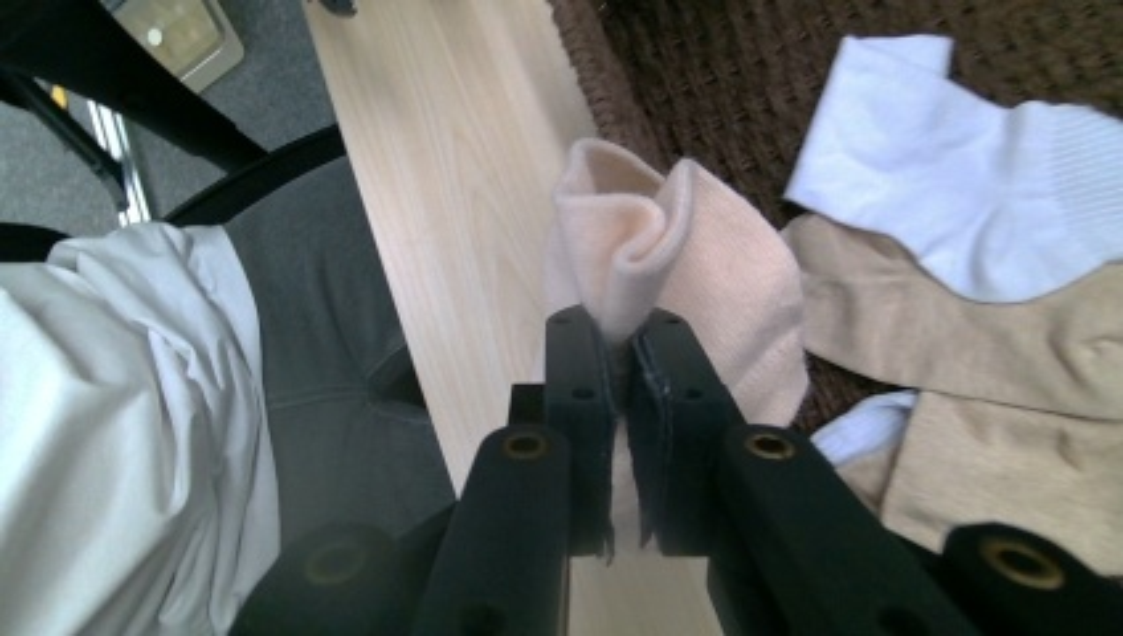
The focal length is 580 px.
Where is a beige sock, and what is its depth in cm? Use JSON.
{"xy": [1026, 353], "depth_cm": 22.7}
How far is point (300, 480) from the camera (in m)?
0.43
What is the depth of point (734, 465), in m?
0.07
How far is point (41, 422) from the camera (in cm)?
32.6
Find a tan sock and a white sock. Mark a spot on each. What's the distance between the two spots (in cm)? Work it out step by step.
Tan sock: pixel (1018, 467), depth ≈ 22.9 cm
White sock: pixel (983, 181), depth ≈ 25.0 cm
Gap in the image plane ≈ 12.0 cm
Depth gap = 25.0 − 22.9 = 2.1 cm
Distance = √(gap in the image plane² + depth gap²) = √(12.0² + 2.1²) = 12.2 cm
